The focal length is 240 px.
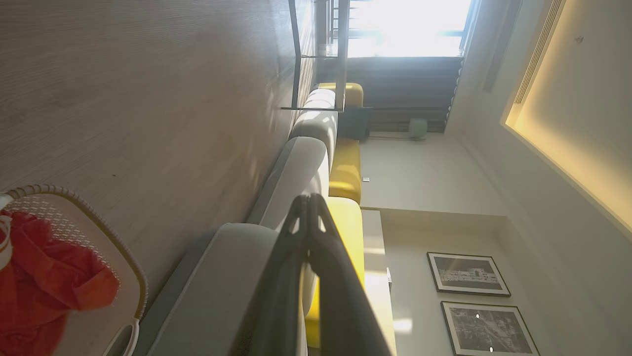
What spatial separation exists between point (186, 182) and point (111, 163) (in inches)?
10.13

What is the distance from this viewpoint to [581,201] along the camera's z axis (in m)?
1.727

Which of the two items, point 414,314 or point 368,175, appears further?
point 368,175

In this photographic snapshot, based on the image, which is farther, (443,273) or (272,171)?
(443,273)

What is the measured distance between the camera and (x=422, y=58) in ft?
11.061

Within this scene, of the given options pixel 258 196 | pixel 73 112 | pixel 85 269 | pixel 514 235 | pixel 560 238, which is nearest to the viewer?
pixel 85 269

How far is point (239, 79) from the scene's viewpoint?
1.077 meters

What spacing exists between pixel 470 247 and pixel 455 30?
2.835 metres

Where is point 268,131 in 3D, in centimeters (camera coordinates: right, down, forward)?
(-27.8, -23.5, 148.9)

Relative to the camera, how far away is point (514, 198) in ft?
8.351

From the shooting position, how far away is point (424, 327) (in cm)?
185.0

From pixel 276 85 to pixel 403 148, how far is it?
248.1 cm

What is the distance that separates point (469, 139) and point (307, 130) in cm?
286.2

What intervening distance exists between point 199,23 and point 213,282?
2.578 ft

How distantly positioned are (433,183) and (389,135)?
4.064 ft

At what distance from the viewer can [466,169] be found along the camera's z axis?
3.074 meters

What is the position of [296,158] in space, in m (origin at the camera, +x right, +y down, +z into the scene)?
(-0.117, -0.067, 1.567)

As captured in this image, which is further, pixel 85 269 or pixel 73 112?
pixel 73 112

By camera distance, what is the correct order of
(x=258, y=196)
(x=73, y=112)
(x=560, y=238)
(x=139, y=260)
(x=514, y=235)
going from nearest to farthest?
1. (x=73, y=112)
2. (x=139, y=260)
3. (x=258, y=196)
4. (x=560, y=238)
5. (x=514, y=235)

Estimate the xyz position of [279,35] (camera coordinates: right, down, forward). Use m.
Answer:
(-0.228, -0.893, 1.600)

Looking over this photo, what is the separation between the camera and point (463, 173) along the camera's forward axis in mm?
2999

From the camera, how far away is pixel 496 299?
79.02 inches

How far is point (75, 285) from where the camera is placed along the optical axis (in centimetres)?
35.1
